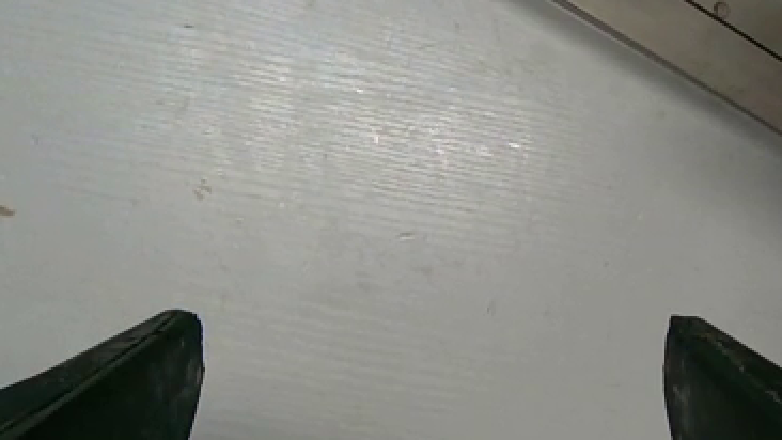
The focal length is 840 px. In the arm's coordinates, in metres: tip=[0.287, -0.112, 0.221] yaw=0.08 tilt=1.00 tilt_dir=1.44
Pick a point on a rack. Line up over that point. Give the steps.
Rack: pixel (733, 5)
Spot straight below the gripper: (298, 317)
Gap right in the image ~ 0.205 m
Gap up in the image ~ 0.151 m
Image right, in the arm's axes = (cos(yaw), sin(yaw)) = (cos(0.08), sin(0.08)) = (0.997, 0.080)
Image up, in the arm's axes = (-sin(yaw), cos(yaw)) = (-0.080, 0.997)
Move = gap right * image right + gap up * image up = 0.205 * (0.997, 0.080) + 0.151 * (-0.080, 0.997) = (0.192, 0.167) m
Goal = tip + move = (0.287, -0.112) + (0.192, 0.167) = (0.479, 0.055) m
Distance to move = sqrt(0.192**2 + 0.167**2) = 0.254 m
Lined up before moving (within 0.02 m)? 0.254 >= 0.02, so no
